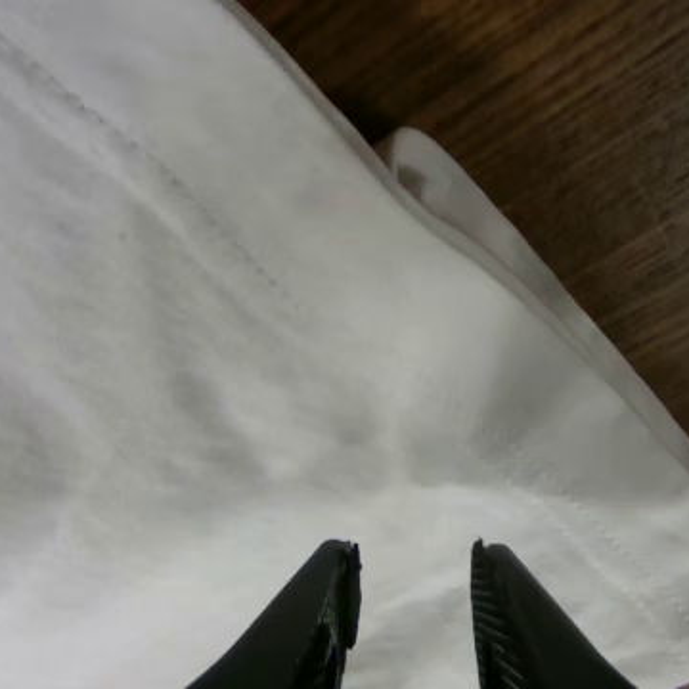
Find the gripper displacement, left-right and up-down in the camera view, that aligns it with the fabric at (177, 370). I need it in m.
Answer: Relative to where the gripper currently aims, the fabric at (177, 370) lies 0.04 meters left and 0.02 meters up.
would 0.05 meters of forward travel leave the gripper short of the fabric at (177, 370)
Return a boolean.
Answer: False
